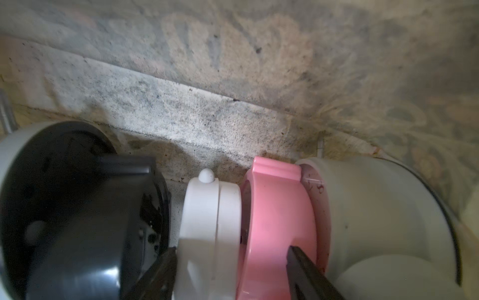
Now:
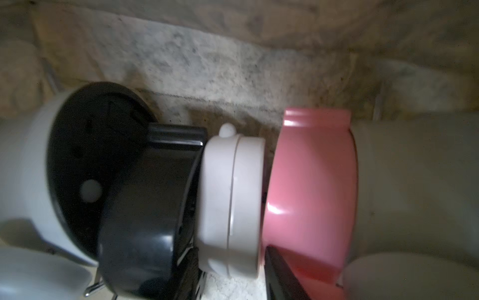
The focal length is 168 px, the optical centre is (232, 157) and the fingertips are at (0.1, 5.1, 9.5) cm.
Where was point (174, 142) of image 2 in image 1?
[126, 172]
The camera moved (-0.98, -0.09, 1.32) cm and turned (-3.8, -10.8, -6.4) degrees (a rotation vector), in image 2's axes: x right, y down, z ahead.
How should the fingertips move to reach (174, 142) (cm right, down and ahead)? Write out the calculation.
Same point in image 1: (126, 172)
Lens distortion: small
Corrected for the turn = (126, 172) rotated by (3.8, 10.8, 6.4) degrees = (166, 151)
Shift in y = 151 - 142 = 9 px, too small to triangulate
Depth by eye ≈ 10.1 cm
Right of the camera = (x - centre x) * depth / focal length = (174 - 232) * 10.1 / 168 = -3.5 cm
Down from the camera = (y - centre y) * depth / focal length = (142 - 157) * 10.1 / 168 = -0.9 cm
From the fingertips = (right, down, depth) - fingertips = (-3.5, -0.9, 10.1) - (0.1, 5.1, 9.5) = (-3.6, -6.0, 0.6) cm
Between the fingers? no
